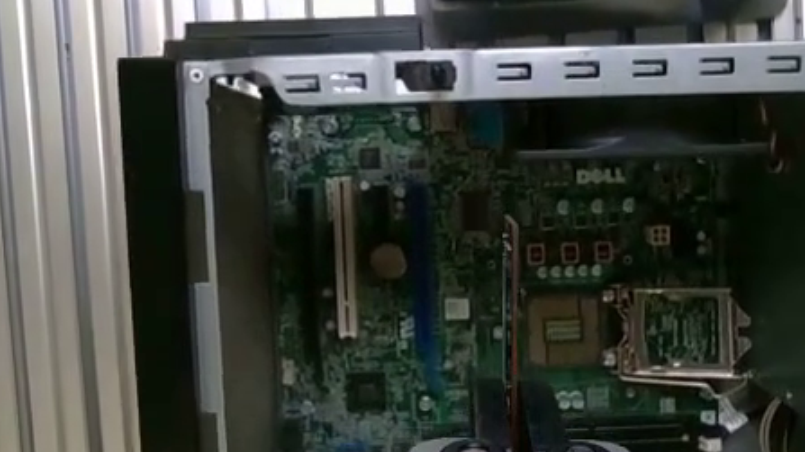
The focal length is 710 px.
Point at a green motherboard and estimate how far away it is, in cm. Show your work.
Pixel: (393, 200)
Edge pixels: (276, 290), (723, 271)
Apparent span = sqrt((723 - 276)^2 + (290 - 271)^2) = 447 px
Physical span: about 24.4 cm
Depth = focal length * physical span / apparent span = 710 * 24.4 / 447 = 38.8 cm
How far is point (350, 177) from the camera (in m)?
0.39
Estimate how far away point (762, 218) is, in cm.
35.3
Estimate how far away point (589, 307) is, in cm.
39.0
